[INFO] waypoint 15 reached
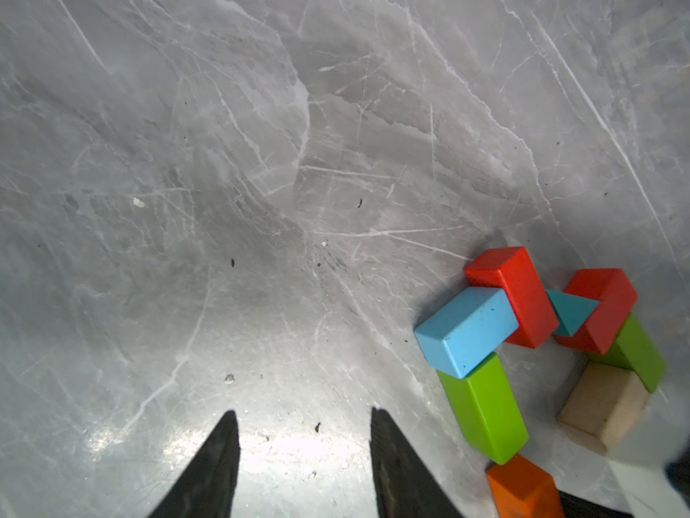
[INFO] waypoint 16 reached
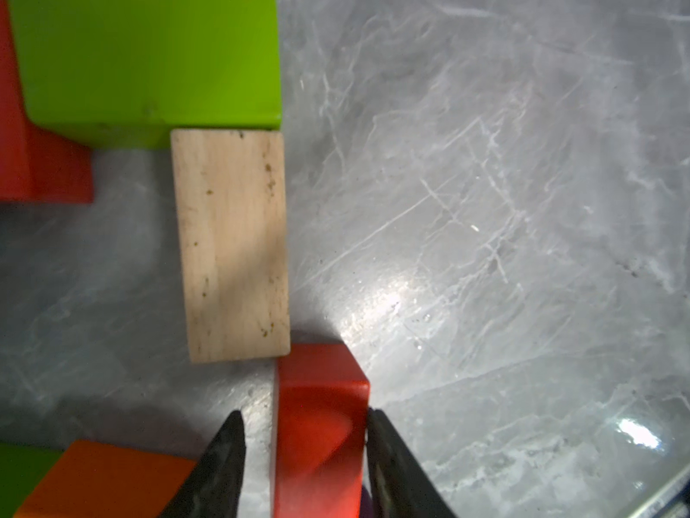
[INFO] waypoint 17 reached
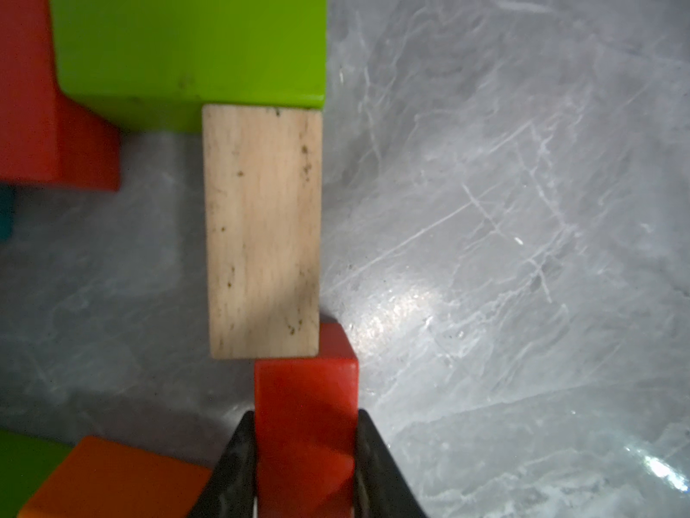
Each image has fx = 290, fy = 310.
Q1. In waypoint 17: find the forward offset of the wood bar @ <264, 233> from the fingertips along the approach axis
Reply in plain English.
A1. Only counting the approach direction, the wood bar @ <264, 233> is forward of the fingertip plane by 6 mm.

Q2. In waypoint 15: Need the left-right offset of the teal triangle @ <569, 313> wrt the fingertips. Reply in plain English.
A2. The lateral move that lines the hand up with the teal triangle @ <569, 313> is 180 mm to the right.

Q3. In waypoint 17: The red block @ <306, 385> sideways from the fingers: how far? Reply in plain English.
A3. The lateral offset of the red block @ <306, 385> from the gripper fingertips is 2 mm to the left.

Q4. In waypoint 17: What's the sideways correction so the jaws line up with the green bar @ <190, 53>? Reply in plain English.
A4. The side-to-side move that centers the gripper on the green bar @ <190, 53> is 28 mm to the left.

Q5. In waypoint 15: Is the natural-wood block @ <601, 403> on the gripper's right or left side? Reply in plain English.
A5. Relative to my fingers, the natural-wood block @ <601, 403> is on my right.

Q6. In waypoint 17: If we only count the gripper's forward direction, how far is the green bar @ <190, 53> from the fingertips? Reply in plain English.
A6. The axial distance from the jaws to the green bar @ <190, 53> is 16 mm.

